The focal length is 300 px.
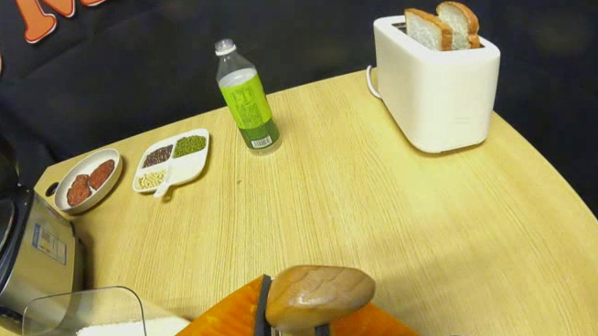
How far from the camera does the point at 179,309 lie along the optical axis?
0.28 meters

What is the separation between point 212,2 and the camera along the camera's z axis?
1.572ft

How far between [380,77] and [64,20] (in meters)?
0.70

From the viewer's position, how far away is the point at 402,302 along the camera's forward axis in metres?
0.24

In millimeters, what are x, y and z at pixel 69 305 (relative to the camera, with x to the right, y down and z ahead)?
(-280, 203, 240)

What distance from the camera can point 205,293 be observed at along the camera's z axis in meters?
0.30

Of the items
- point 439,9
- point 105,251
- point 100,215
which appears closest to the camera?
point 439,9

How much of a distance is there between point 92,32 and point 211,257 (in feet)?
1.96

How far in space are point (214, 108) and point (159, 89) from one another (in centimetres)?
14.3

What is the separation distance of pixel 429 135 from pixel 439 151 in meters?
0.04

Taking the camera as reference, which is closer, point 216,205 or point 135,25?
point 216,205

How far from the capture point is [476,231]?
0.896 ft

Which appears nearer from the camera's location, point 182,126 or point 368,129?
point 368,129

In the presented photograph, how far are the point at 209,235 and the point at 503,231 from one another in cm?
36.0

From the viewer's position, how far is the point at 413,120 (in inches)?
13.64

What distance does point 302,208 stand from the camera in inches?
14.45

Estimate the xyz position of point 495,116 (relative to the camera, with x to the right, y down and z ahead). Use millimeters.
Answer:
(325, -90, 398)

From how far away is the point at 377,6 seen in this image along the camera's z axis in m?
0.52

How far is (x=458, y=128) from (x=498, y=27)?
47.6cm

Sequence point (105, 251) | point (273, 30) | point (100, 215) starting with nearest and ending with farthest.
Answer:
point (105, 251), point (100, 215), point (273, 30)

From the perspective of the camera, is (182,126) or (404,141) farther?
(182,126)

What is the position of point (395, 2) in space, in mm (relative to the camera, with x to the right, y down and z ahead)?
(215, -399, 511)

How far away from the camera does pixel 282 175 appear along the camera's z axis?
0.42 m
